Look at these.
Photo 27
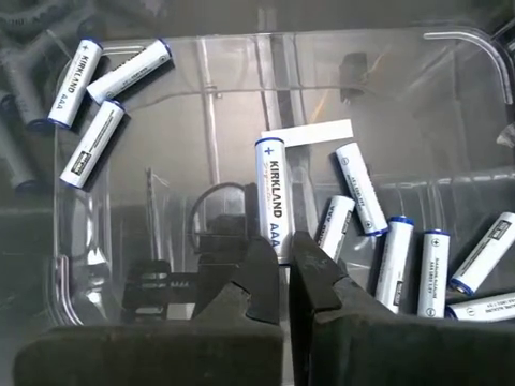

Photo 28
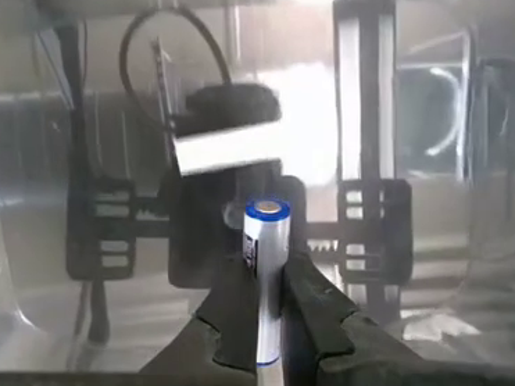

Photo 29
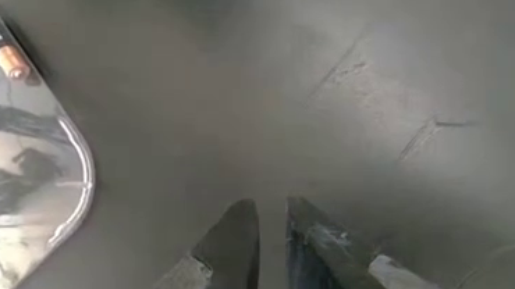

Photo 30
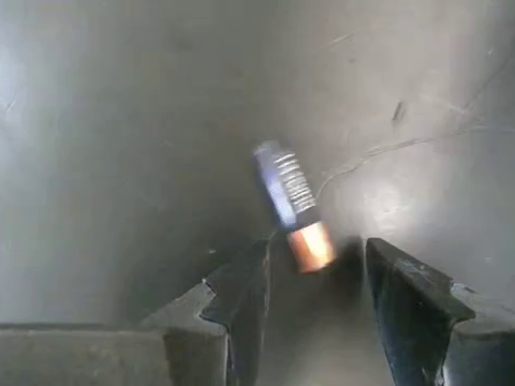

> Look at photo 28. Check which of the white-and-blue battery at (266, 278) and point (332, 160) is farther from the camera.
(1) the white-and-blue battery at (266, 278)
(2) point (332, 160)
(2) point (332, 160)
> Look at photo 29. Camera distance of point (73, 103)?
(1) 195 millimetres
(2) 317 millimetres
(1) 195 millimetres
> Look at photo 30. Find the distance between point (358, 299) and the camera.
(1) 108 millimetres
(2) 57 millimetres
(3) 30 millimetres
(1) 108 millimetres
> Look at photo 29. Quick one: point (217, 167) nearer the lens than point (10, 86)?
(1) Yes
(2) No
(1) Yes
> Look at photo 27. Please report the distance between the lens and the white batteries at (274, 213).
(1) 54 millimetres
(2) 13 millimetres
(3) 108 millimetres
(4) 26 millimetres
(3) 108 millimetres
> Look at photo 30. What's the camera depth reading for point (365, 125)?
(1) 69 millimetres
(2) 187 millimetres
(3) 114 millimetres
(3) 114 millimetres
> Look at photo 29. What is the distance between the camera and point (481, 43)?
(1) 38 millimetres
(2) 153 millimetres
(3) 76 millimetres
(2) 153 millimetres
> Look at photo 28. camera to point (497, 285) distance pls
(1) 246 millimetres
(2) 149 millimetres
(2) 149 millimetres
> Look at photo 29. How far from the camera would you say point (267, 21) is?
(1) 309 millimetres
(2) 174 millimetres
(2) 174 millimetres
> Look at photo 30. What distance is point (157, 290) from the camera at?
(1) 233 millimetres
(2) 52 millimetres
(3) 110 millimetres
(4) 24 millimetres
(3) 110 millimetres
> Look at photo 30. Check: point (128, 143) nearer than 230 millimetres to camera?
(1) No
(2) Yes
(2) Yes
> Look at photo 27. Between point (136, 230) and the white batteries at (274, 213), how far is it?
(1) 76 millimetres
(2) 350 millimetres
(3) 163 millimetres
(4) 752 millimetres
(1) 76 millimetres
